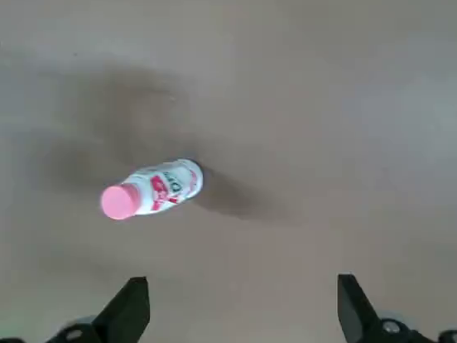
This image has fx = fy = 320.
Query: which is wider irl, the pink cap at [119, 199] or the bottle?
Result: the bottle
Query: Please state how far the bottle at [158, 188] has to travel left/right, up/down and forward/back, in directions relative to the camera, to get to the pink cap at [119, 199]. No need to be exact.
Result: left 0.03 meters, down 0.01 meters and back 0.04 meters
